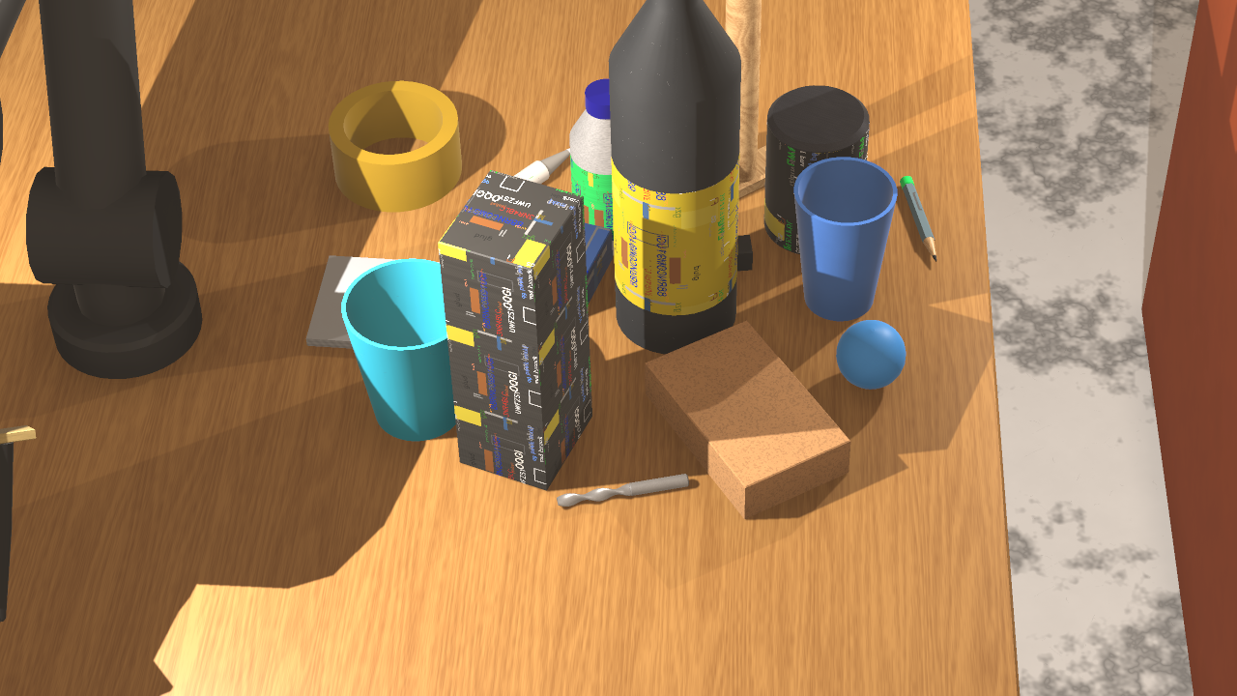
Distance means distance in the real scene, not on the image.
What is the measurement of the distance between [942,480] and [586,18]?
0.572 m

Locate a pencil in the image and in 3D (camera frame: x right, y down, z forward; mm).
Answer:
(918, 215), at (226, -100, 1824)

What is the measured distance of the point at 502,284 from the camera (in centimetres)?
152.3

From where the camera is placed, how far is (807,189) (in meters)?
1.727

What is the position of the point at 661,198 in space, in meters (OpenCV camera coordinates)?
(0.029, -0.101, 1.632)

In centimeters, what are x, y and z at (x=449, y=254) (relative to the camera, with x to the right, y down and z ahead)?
(-10.6, -5.9, 152.4)

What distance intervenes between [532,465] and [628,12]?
529 mm

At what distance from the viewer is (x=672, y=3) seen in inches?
61.03

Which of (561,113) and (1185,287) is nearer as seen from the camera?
(561,113)

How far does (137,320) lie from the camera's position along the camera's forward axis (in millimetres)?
1723

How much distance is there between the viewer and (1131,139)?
285.1 centimetres

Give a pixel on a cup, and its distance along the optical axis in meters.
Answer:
(843, 234), 1.684 meters

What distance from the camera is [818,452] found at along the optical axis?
1.625m

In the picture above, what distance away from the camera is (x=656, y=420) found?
1.694 meters

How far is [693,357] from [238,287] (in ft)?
1.164

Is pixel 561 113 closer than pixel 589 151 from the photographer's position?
No

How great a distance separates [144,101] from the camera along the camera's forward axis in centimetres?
195.1

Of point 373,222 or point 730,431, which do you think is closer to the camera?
point 730,431

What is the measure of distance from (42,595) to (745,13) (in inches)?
24.99
